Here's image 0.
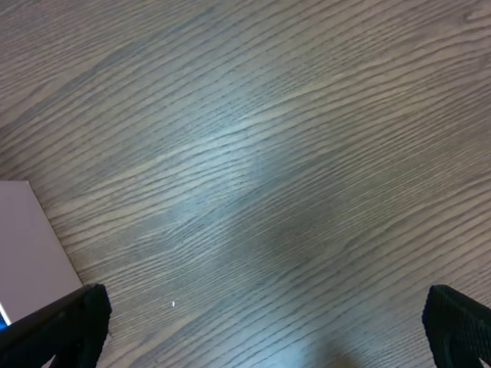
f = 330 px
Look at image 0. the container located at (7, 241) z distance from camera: 28 centimeters
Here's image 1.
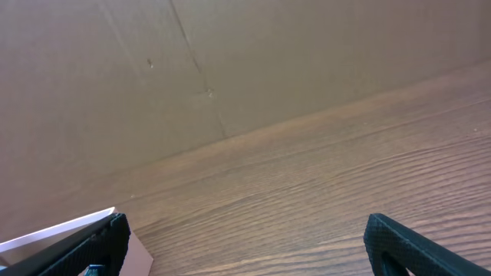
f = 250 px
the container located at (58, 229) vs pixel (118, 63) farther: pixel (118, 63)
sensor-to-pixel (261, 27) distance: 53 centimeters
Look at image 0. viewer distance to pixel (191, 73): 35 centimeters
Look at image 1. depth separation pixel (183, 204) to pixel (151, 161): 22 centimeters
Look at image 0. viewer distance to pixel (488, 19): 34 centimeters
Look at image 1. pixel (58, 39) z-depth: 54 centimeters
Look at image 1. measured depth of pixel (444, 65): 56 centimeters
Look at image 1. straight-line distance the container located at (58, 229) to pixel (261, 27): 50 centimeters
